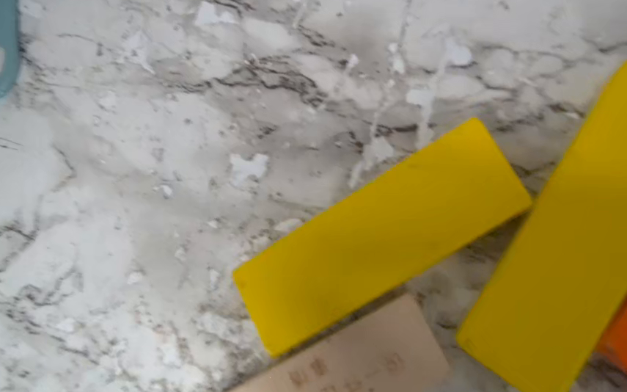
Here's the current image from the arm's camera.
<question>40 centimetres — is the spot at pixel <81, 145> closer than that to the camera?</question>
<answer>Yes</answer>
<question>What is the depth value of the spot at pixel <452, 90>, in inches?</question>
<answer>It's roughly 6.6 inches from the lens.</answer>
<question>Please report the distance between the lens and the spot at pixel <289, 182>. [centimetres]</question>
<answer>Looks like 17.7 centimetres.</answer>
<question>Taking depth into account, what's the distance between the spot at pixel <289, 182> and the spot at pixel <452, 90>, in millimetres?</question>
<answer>Best guess: 63 millimetres.</answer>
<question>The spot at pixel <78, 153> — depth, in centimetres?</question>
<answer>The depth is 19.7 centimetres.</answer>
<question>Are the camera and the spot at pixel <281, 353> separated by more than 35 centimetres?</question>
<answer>No</answer>
